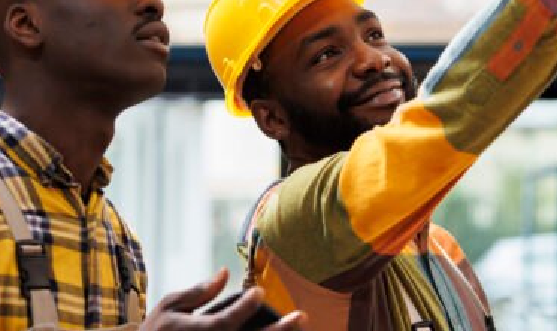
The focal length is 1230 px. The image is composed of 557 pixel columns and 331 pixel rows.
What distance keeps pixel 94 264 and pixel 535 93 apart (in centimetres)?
71

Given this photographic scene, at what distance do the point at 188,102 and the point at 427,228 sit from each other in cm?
271

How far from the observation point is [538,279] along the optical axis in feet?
14.6

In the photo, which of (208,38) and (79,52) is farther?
(208,38)

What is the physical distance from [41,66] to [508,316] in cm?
294

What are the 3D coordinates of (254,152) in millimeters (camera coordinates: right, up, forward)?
(-89, 48, 4638)

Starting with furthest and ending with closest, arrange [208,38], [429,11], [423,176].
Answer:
[429,11] > [208,38] > [423,176]

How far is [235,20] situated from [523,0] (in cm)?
86

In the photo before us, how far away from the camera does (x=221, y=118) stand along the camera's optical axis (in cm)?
464

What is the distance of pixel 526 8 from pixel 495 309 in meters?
3.30

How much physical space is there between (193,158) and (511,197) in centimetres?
120

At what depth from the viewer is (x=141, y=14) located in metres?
1.87

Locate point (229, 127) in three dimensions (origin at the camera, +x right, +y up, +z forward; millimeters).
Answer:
(-184, 143, 4641)

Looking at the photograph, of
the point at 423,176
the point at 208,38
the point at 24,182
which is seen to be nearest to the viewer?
the point at 423,176

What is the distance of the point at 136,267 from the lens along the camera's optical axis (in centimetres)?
188

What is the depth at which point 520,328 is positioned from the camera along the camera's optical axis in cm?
441

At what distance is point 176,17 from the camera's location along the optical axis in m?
4.63

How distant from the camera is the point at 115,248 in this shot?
179cm

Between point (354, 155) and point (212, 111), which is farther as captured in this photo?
point (212, 111)

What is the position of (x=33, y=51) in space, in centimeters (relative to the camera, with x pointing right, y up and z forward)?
(-36, 17, 183)

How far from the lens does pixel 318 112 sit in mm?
1904

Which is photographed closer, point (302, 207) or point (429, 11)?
point (302, 207)

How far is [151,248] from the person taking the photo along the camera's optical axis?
471 cm
